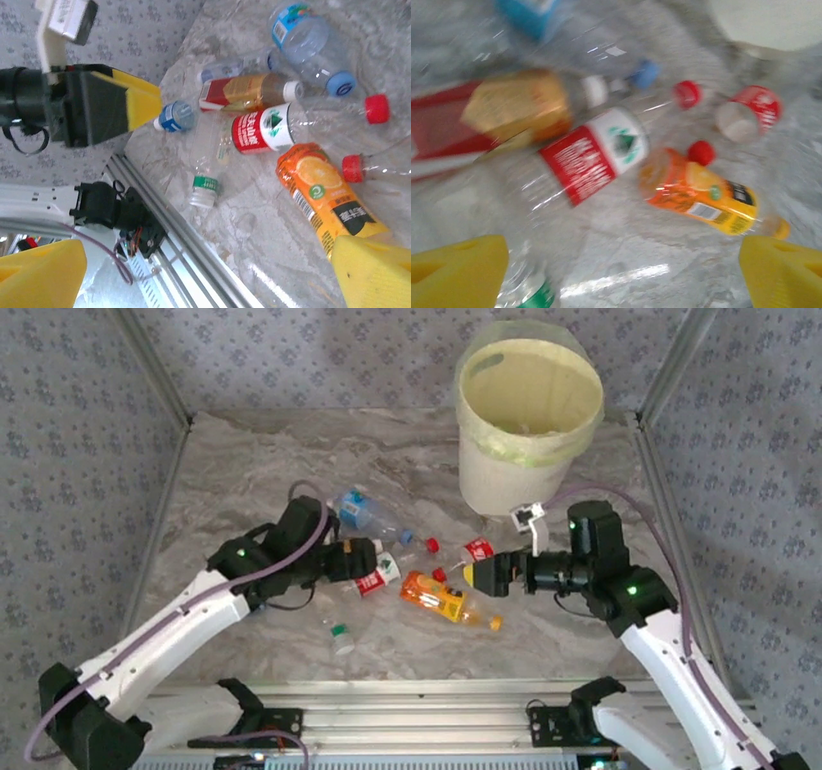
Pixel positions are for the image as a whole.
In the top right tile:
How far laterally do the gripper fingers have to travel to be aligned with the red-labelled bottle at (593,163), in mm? Left 25 mm.
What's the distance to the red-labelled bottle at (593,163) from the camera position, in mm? 216 mm.
